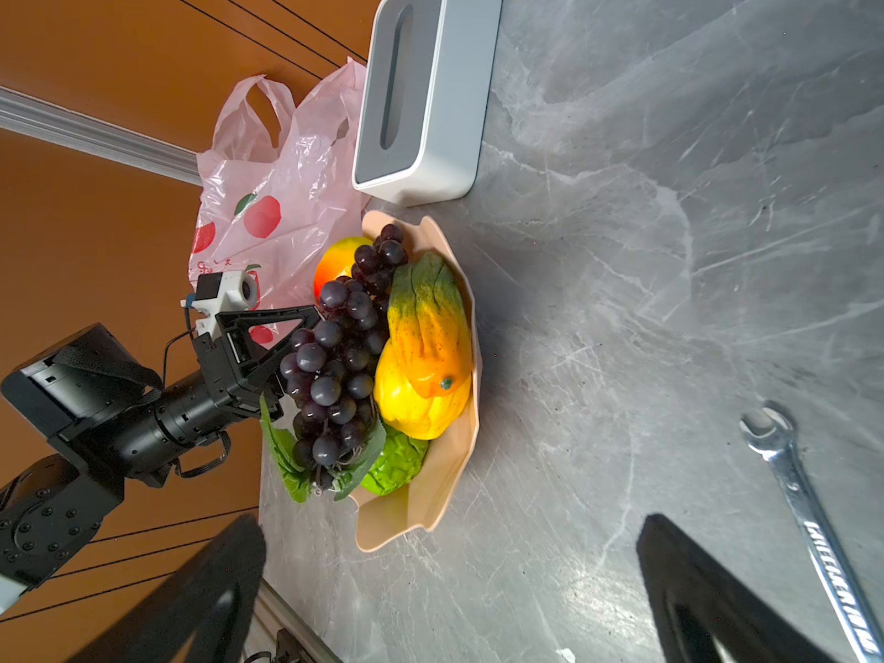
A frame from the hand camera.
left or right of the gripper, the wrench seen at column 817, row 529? My answer: right.
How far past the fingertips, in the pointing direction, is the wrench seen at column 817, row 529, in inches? About 1.6 inches along the axis.
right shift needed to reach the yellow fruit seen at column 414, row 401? nope
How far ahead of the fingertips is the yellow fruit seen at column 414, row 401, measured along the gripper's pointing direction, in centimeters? Something like 11.6 centimeters.
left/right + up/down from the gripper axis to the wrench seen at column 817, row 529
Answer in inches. To line the gripper up with the wrench seen at column 817, row 529 in its own frame, it should move 5.9 inches to the right and 2.1 inches down.
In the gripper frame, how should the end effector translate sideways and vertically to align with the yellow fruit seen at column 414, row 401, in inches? Shift 1.1 inches to the left and 1.9 inches down.
